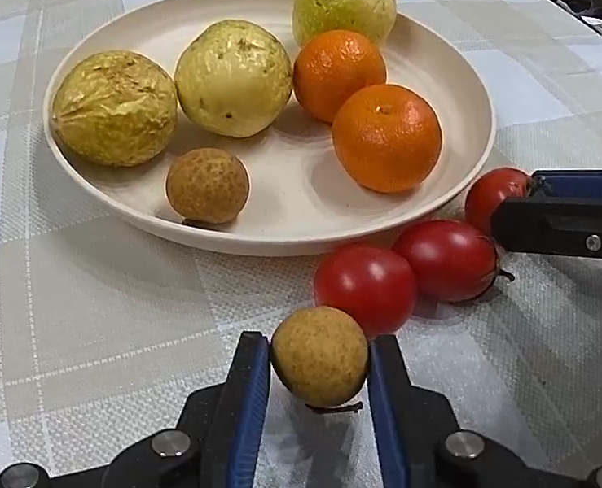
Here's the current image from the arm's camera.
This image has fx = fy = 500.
For this image, determine the depth of the spot at <430, 173>. I need it in centimeters. Number only. -> 21.7
For this image, determine the depth of the spot at <594, 353>. I need it in centimeters. Number only. -> 18.0
For this image, determine the depth of the spot at <562, 376>. I need it in centimeters. Number only. -> 17.2
For this image, determine the depth of the spot at <520, 349>. I need it in centimeters. Number only. -> 18.0
